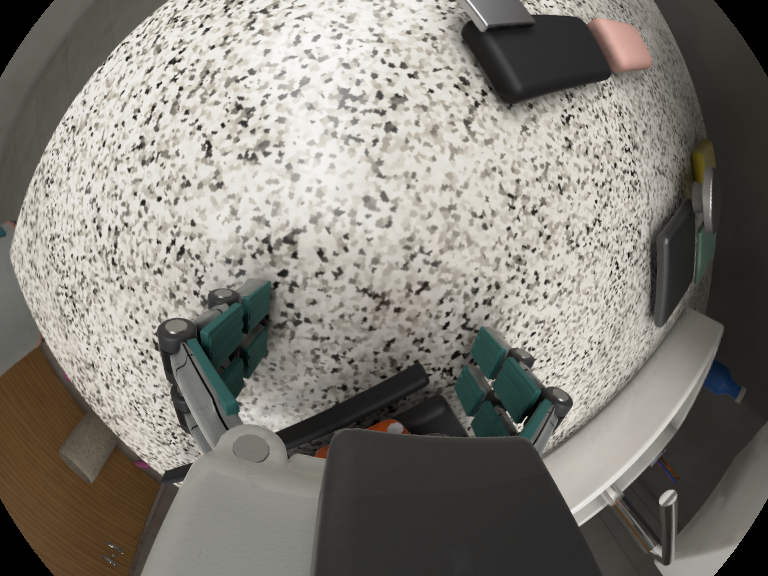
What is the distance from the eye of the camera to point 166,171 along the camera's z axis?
106 mm

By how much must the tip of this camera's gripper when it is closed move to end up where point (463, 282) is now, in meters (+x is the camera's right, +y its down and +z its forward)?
(0.056, -0.034, 0.010)

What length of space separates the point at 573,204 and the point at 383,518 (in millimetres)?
210

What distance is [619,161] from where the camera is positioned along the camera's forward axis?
0.146m

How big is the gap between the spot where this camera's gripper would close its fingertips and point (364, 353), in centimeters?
1.9

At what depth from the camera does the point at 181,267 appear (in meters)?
0.126

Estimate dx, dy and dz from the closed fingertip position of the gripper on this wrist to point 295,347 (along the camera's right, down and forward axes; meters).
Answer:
(-0.047, 0.006, 0.007)

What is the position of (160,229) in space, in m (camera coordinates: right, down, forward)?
(-0.134, -0.035, 0.116)

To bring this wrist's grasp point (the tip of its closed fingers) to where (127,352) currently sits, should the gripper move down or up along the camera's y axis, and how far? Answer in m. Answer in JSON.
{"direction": "down", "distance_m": 0.020}

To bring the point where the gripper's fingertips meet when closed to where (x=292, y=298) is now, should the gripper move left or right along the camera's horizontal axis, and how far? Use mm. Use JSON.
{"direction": "left", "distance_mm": 44}

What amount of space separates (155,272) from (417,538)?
0.606ft

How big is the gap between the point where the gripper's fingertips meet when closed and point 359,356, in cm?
2.1

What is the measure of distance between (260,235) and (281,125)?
6.0 cm

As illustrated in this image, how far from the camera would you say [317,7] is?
0.088 m

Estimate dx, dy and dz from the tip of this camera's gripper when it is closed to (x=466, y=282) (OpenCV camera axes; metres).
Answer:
(0.058, -0.034, 0.010)

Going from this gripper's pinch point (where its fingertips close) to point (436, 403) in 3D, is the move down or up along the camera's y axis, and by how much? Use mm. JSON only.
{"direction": "down", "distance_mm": 44}

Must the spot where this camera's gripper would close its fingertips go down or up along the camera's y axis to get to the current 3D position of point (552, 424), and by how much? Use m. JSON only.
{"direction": "down", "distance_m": 0.020}

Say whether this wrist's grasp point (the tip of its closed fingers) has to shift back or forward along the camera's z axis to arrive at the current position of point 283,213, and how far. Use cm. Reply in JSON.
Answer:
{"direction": "back", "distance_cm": 1.8}

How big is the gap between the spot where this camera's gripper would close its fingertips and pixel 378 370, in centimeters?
3.1

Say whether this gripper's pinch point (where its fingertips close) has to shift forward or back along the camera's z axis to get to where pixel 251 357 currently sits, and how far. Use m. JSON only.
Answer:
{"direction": "back", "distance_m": 0.026}
